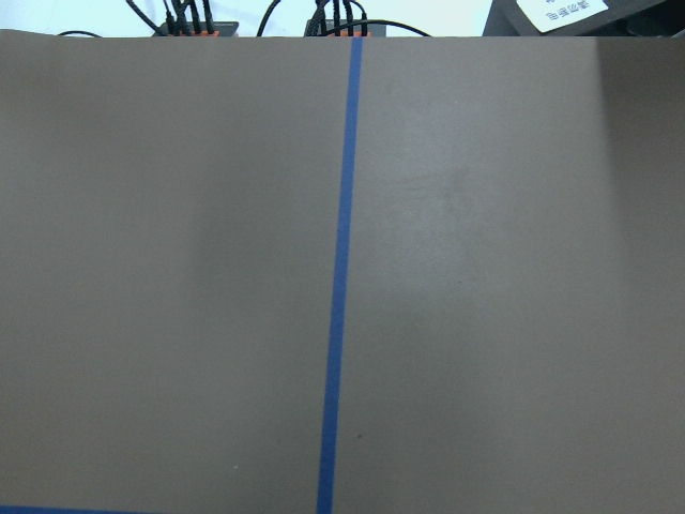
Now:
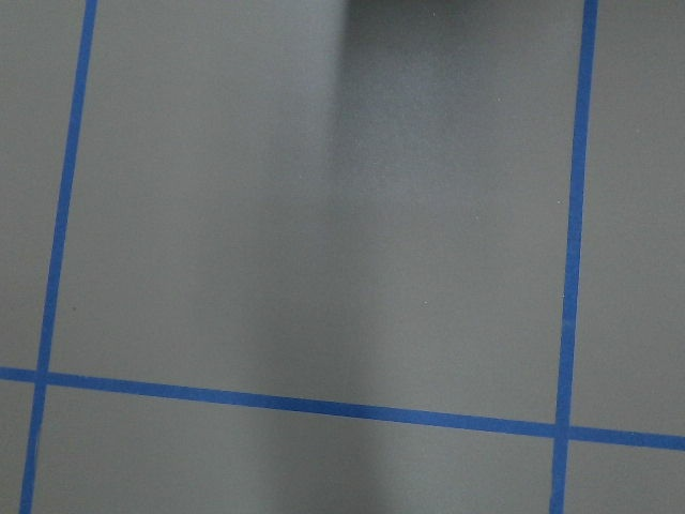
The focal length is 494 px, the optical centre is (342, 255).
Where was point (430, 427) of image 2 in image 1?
out of view
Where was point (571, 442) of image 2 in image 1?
out of view
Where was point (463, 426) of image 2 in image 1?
out of view
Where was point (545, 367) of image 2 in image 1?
out of view
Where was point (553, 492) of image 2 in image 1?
out of view
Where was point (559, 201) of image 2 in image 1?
out of view
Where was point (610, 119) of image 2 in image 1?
out of view
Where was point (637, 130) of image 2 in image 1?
out of view
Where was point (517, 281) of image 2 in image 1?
out of view
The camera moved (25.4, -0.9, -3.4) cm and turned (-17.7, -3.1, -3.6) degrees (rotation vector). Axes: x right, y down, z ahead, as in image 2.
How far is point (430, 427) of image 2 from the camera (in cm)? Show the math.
Match in image 1: out of view, so can't triangulate
Depth by eye ≈ 36.5 cm
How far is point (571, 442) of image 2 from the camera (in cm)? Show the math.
Match in image 1: out of view, so can't triangulate
Depth by eye ≈ 35.7 cm
